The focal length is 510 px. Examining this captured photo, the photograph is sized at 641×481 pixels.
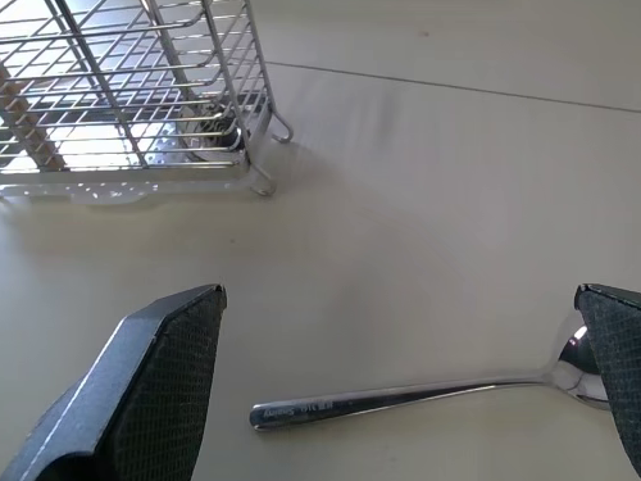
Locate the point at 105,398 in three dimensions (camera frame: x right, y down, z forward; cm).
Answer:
(-2.7, 2.0, 6.1)

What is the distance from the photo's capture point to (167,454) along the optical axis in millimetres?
69

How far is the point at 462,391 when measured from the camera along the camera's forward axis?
0.199 meters

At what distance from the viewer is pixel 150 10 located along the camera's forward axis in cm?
31.9

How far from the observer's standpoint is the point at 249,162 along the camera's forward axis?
1.066 ft

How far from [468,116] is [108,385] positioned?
1.045 ft

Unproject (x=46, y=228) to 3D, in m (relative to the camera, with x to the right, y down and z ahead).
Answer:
(-0.177, -0.007, 0.326)

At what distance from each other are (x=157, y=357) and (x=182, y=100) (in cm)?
28.3

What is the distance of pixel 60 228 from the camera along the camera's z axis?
32.4 centimetres

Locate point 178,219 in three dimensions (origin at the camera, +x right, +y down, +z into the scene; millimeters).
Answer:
(-86, -12, 308)

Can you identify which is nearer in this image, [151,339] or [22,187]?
[151,339]

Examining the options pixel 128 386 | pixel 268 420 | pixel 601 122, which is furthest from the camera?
pixel 601 122

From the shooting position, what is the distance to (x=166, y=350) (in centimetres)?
7.2

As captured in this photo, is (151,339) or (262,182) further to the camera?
(262,182)

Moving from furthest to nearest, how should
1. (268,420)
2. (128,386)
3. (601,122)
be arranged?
(601,122)
(268,420)
(128,386)

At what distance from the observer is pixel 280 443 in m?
0.196

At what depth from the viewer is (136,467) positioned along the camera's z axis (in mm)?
61

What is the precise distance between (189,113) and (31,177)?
0.114 metres

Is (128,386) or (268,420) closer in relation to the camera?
(128,386)

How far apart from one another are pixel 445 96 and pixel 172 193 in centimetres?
19.8

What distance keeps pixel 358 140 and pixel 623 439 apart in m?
0.274

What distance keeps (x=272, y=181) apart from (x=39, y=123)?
0.516 ft

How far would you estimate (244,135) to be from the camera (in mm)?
308
